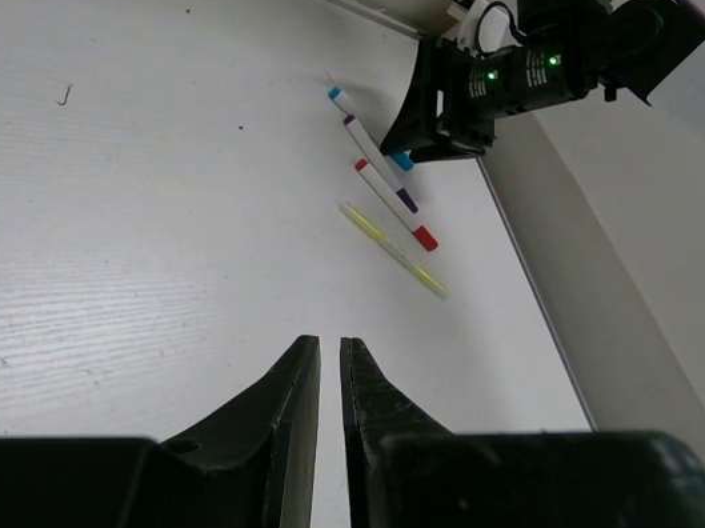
The spot at pixel (704,268) — depth? 24.8 inches.
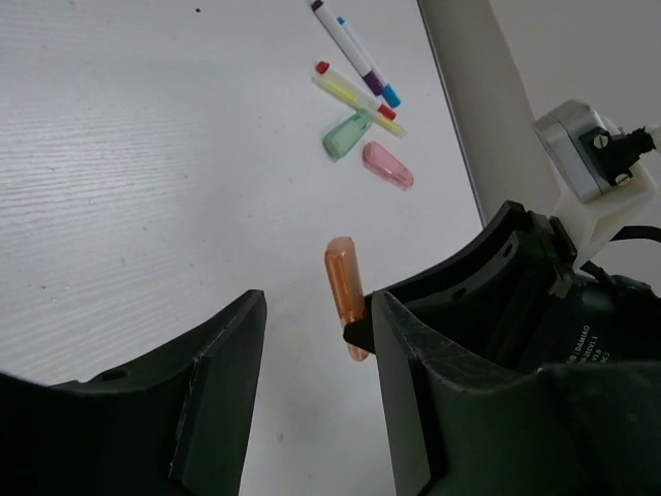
The spot at pixel (61,188) — depth? 9.1 inches.
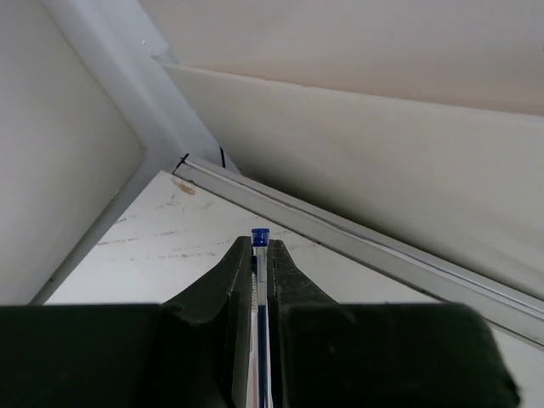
The spot at pixel (334,244) — depth? 14.8 inches.
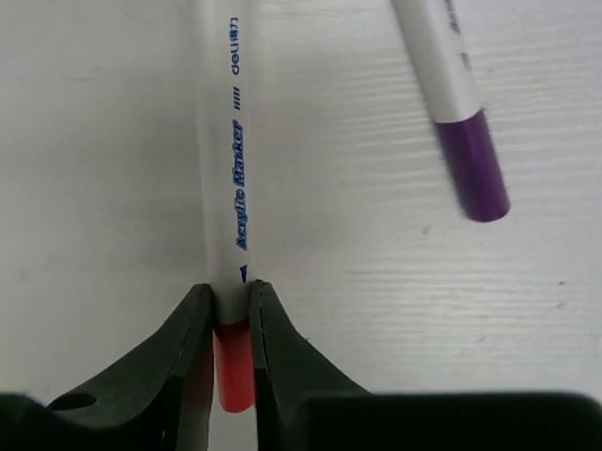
The spot at pixel (388,283) — depth? 6.9 inches.
